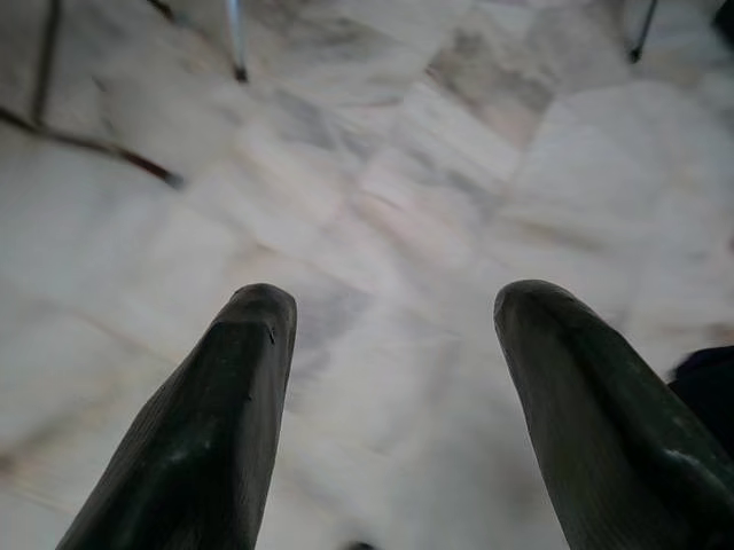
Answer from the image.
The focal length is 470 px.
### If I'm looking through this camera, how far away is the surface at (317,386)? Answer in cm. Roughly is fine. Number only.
77

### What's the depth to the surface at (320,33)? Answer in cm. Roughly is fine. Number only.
110

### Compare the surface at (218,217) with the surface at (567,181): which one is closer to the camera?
surface at (218,217)

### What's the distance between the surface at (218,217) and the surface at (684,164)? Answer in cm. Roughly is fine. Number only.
107

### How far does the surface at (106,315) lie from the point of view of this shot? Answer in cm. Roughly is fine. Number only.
79

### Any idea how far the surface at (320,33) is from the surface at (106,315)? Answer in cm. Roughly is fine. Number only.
79

